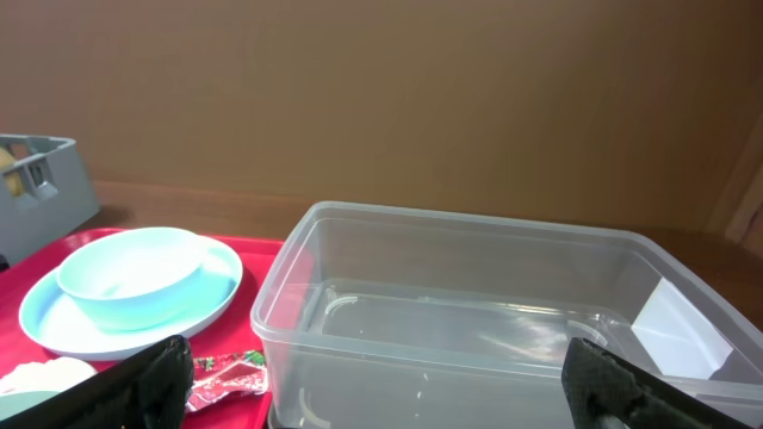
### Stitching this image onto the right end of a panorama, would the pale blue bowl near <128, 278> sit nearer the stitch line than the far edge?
Yes

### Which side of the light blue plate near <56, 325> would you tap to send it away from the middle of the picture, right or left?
Right

